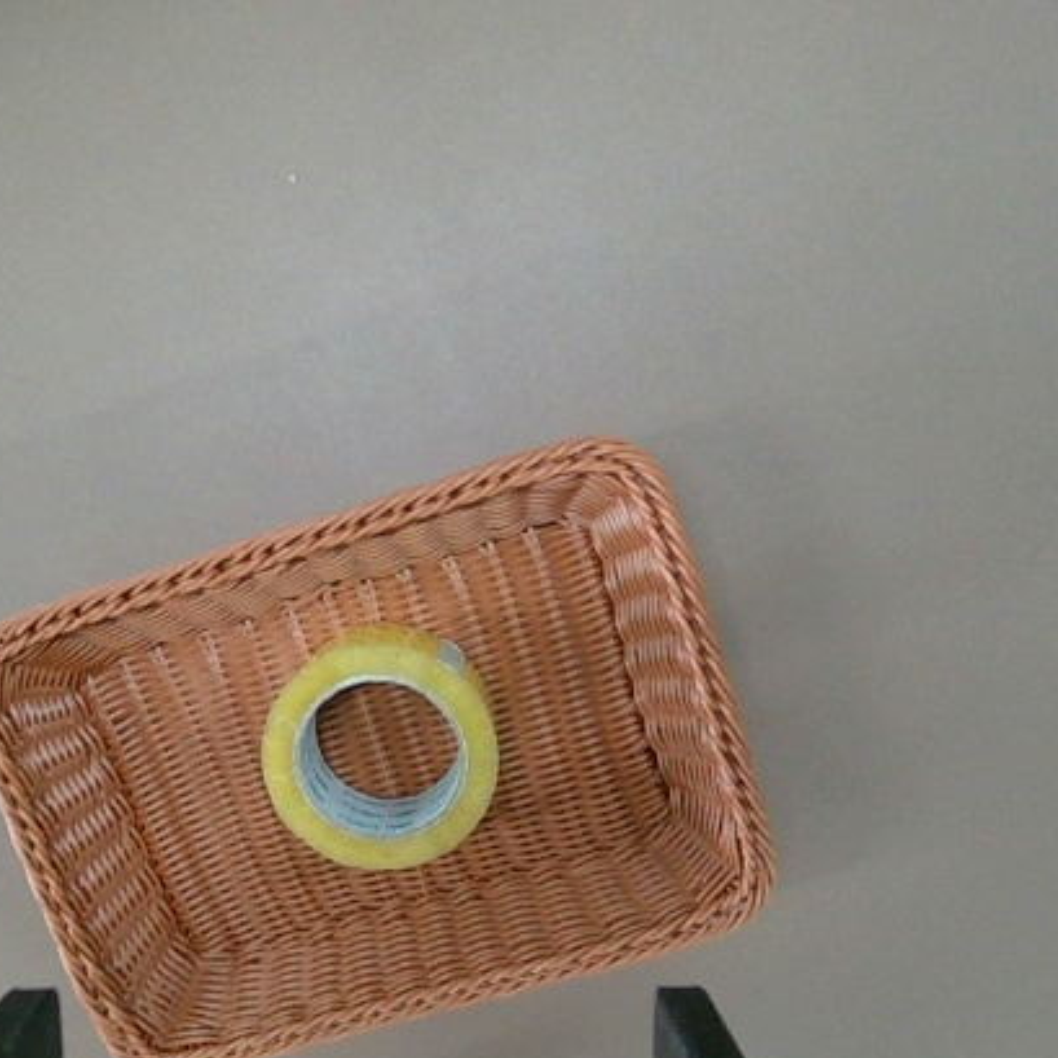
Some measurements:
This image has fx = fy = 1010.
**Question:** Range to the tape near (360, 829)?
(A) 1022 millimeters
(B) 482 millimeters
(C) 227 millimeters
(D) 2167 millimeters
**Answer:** B

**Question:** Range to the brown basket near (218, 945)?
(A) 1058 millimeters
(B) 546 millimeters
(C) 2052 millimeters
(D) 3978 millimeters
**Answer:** B

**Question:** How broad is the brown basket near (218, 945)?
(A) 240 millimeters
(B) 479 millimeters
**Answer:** A

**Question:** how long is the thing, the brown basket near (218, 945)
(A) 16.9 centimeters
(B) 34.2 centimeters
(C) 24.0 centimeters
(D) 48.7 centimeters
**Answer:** B

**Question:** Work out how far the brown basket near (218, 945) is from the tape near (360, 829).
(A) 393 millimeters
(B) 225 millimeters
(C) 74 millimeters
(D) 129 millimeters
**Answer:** D

